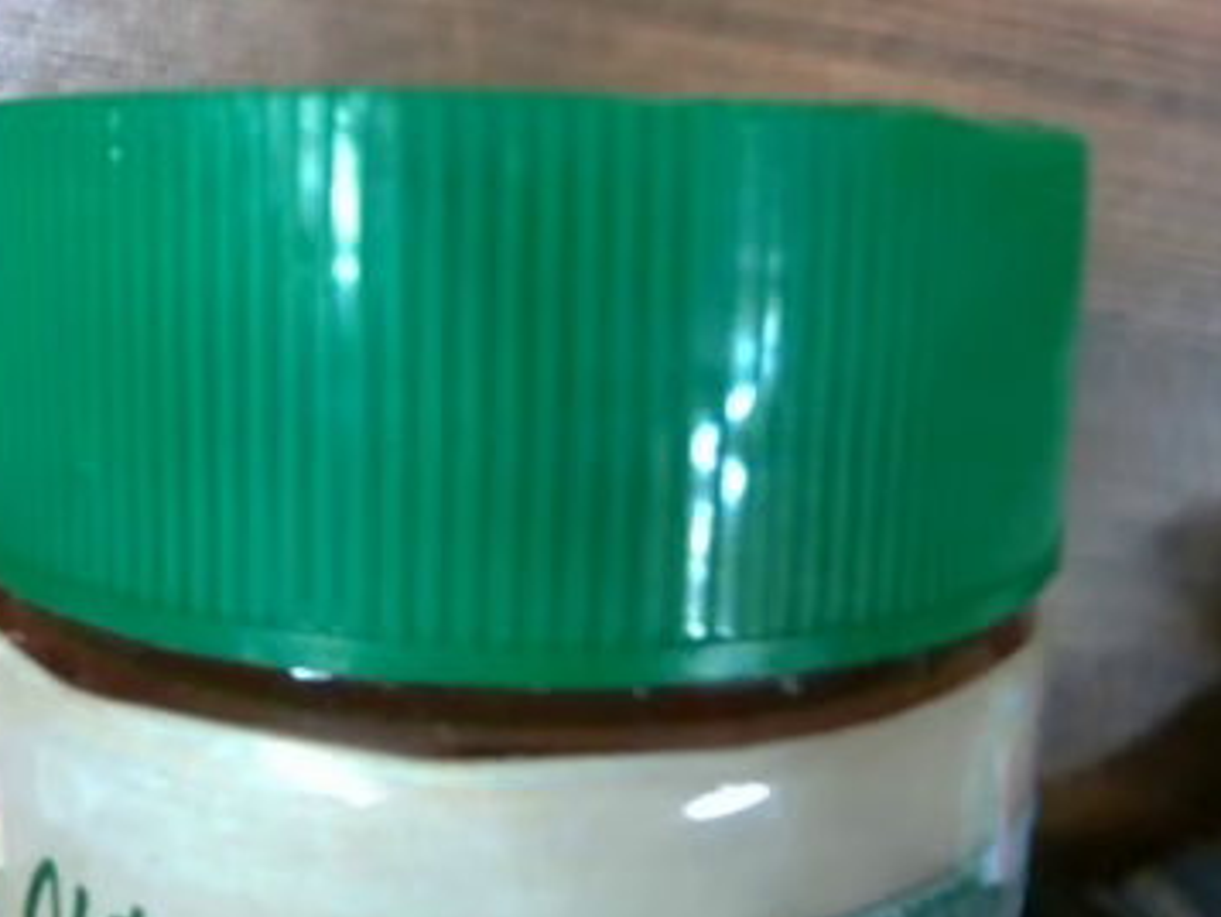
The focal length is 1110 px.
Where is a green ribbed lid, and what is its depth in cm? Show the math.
Position in the image: (490, 388)
Endpoints: (503, 686), (517, 94)
Apparent span = √((517 − 503)² + (686 − 94)²) = 592 px
Actual span ≈ 2.6 cm
Depth = focal length × actual span / apparent span = 1110 × 2.6 / 592 = 4.9 cm
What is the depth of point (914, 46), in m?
0.104
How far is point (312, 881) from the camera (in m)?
0.052
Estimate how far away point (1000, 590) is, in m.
0.062
